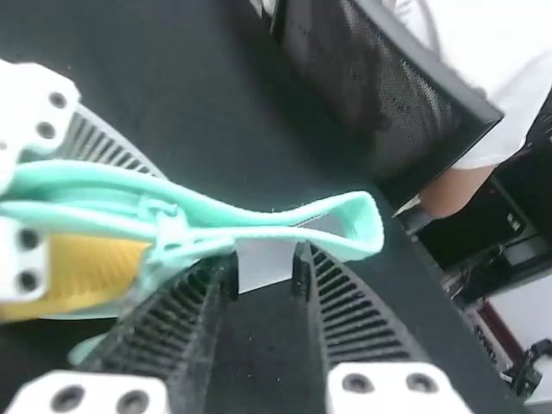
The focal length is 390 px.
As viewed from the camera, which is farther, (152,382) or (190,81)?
(190,81)

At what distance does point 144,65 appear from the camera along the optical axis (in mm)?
437

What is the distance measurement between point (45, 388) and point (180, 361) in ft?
0.082

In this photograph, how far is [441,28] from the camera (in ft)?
1.697

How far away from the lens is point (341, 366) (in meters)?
0.078

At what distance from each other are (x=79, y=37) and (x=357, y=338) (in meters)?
0.439

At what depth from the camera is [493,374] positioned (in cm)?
44.2

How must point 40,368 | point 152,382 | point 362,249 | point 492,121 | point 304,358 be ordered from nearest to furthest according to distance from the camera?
point 152,382 → point 362,249 → point 40,368 → point 304,358 → point 492,121

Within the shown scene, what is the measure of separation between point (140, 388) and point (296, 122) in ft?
1.559

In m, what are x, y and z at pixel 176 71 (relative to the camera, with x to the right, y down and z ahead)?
(-0.110, -0.151, 0.459)

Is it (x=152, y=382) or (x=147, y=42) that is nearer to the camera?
(x=152, y=382)

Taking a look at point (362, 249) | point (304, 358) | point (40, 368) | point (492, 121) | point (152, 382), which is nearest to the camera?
point (152, 382)

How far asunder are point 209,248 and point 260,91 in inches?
17.14

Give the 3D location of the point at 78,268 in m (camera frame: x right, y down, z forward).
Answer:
(-0.056, 0.020, 0.114)

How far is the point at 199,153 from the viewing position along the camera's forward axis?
40.5cm

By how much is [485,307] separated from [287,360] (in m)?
1.602

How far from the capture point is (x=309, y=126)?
1.751ft

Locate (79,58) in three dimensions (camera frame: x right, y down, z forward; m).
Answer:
(-0.192, -0.143, 0.396)

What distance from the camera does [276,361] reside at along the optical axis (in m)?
0.324

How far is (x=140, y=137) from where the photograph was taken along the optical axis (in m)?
0.378

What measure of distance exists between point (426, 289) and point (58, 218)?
17.57 inches

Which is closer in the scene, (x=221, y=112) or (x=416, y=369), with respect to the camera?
(x=416, y=369)

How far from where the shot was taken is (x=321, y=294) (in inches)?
4.14
